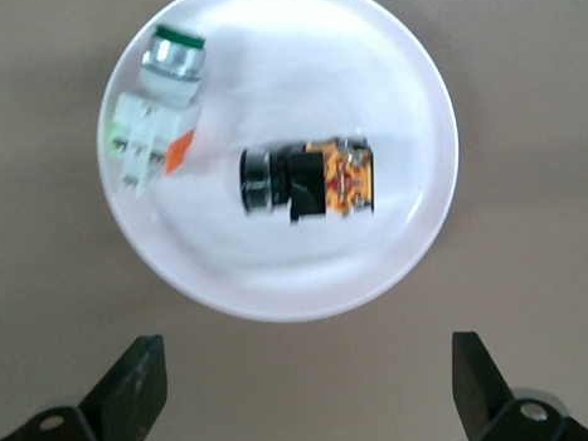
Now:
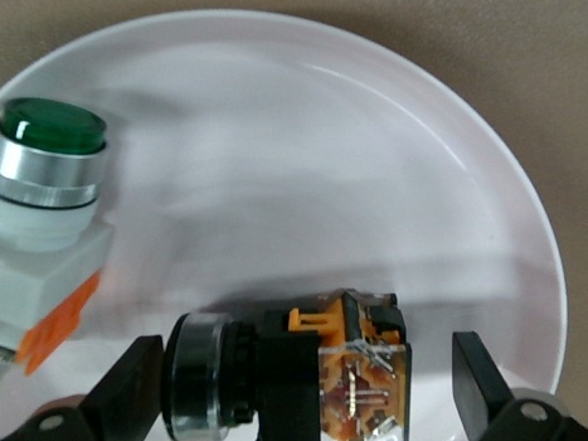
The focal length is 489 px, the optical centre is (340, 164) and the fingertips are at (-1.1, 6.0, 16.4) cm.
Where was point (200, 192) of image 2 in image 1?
[252, 80]
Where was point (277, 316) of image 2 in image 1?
[299, 146]
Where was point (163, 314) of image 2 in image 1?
[229, 157]
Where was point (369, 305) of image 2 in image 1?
[351, 141]
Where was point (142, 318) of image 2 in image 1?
[217, 161]
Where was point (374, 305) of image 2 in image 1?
[354, 141]
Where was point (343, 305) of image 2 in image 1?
[336, 141]
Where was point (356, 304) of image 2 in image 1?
[344, 140]
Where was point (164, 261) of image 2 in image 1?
[230, 125]
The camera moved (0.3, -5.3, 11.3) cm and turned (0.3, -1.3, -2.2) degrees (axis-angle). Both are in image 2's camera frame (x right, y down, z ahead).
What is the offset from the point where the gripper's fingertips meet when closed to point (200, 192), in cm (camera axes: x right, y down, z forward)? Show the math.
Same point in image 1: (252, 80)
Lens distortion: small
Without the rotation = (252, 80) rotated by (-0.3, 1.3, 2.2) degrees = (267, 80)
Disparity in y = 80 − 192 = -112 px
Pixels from centre = 80 − 164 = -84 px
Depth = (focal length × move down − pixels from centre × move ahead) ÷ disparity = (489 × (-5.3) − (-84) × 11.3) ÷ (-112) = (-2591.7 − (-949.2)) ÷ (-112) = -1642.5 ÷ (-112) = 14.7 cm
Right of the camera = (x − centre x) × depth ÷ focal length = (200 − 340) × 14.7 ÷ 489 = -4.2 cm
Down from the camera = (y − centre y) × depth ÷ focal length = (192 − 164) × 14.7 ÷ 489 = 0.8 cm
From the fingertips = (right, down, depth) − fingertips = (-4.2, 0.8, 14.7) − (-1.1, 6.0, 16.4) = (-3.1, -5.2, -1.7) cm
If I closed now, would that point be between the fingertips? no
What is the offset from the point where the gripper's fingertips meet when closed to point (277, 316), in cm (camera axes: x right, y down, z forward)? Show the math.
Same point in image 1: (299, 146)
Lens distortion: small
Without the rotation = (299, 146) rotated by (-0.3, 1.3, 2.2) degrees = (311, 147)
Disparity in y = 147 − 316 = -169 px
Pixels from centre = 147 − 164 = -17 px
Depth = (focal length × move down − pixels from centre × move ahead) ÷ disparity = (489 × (-5.3) − (-17) × 11.3) ÷ (-169) = (-2591.7 − (-192.1)) ÷ (-169) = -2399.6 ÷ (-169) = 14.2 cm
Right of the camera = (x − centre x) × depth ÷ focal length = (277 − 340) × 14.2 ÷ 489 = -1.8 cm
Down from the camera = (y − centre y) × depth ÷ focal length = (316 − 164) × 14.2 ÷ 489 = 4.4 cm
From the fingertips = (right, down, depth) − fingertips = (-1.8, 4.4, 14.2) − (-1.1, 6.0, 16.4) = (-0.7, -1.6, -2.2) cm
If I closed now, would that point be between the fingertips? maybe
